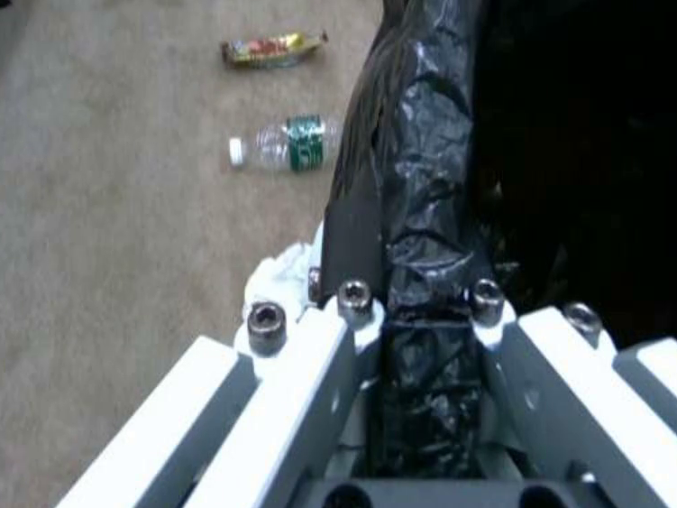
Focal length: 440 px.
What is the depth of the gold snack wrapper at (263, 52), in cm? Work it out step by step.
Real size ≈ 18.7 cm
Endpoints: (222, 58), (321, 44)
Size in pixels = √((321 − 222)² + (58 − 44)²) = 100 px
Depth = focal length × real size ÷ size in pixels = 440 × 18.7 ÷ 100 = 82.3 cm
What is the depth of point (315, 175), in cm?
72.1
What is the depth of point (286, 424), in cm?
6.8
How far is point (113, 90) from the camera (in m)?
0.738
